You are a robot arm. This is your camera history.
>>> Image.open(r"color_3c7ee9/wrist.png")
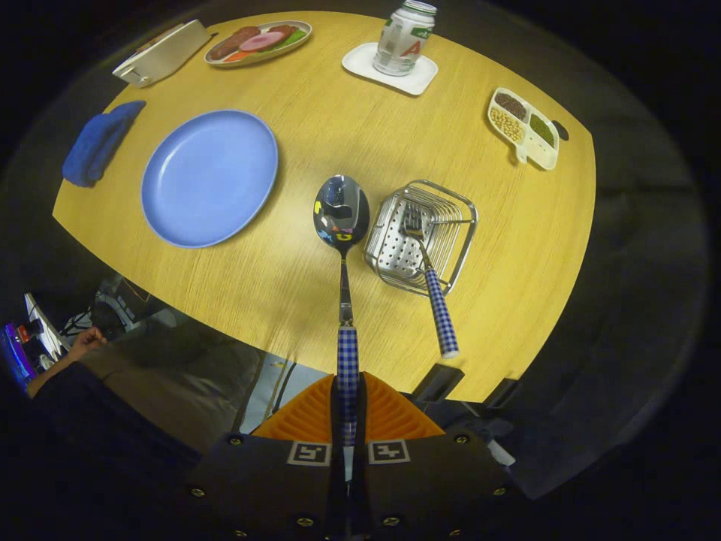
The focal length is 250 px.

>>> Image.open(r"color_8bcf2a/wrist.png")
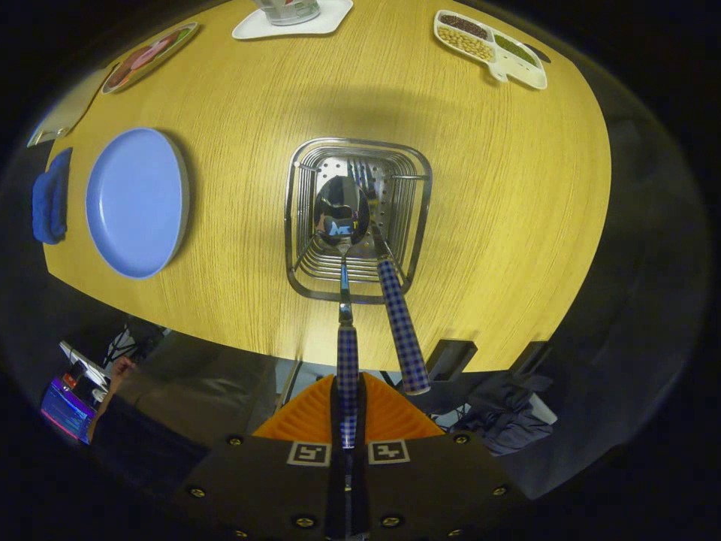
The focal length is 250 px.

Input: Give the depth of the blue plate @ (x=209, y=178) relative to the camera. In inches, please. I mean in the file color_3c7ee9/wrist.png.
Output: 10.2 inches
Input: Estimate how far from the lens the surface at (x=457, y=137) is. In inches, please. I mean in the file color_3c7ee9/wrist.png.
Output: 11.5 inches
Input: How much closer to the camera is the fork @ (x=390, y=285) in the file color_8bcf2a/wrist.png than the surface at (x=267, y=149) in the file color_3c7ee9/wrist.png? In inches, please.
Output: 4.2 inches
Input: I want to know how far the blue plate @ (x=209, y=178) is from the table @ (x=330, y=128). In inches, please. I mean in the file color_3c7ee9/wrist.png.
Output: 6.9 inches
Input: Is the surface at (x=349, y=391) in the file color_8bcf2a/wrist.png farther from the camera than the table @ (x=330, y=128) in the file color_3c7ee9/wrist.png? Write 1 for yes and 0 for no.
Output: 0
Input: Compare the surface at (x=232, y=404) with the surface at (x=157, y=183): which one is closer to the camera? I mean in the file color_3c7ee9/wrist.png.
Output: the surface at (x=157, y=183)
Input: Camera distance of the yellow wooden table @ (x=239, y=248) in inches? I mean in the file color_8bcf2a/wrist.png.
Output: 9.5 inches
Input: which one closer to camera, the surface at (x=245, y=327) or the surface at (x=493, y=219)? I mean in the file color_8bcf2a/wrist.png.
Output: the surface at (x=493, y=219)
